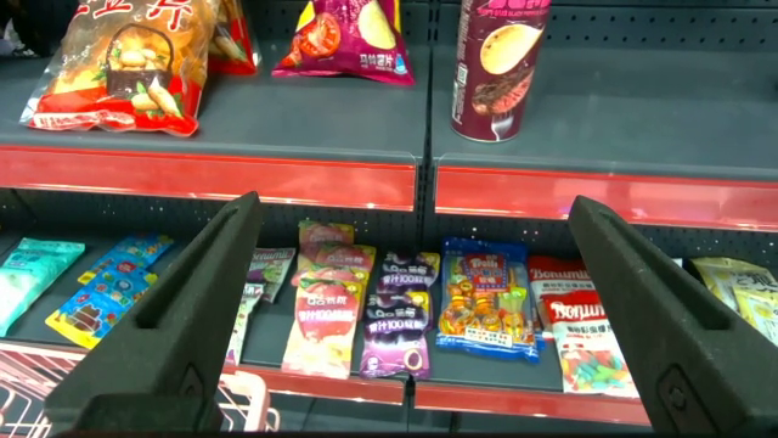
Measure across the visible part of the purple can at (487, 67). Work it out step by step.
Physical size ≈ 6.1 cm
Edge pixels: (457, 65), (532, 72)
Size in the image = √((532 - 457)² + (72 - 65)²) = 75 px
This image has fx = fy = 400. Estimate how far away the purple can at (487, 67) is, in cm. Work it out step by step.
Distance from the camera = focal length · physical size / size in the image = 400 · 6.1 / 75 = 32.5 cm
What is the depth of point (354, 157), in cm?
33.6
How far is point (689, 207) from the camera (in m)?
0.318
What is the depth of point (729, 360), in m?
0.073
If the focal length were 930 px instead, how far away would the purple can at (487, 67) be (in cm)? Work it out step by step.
Distance from the camera = focal length · physical size / size in the image = 930 · 6.1 / 75 = 75.6 cm
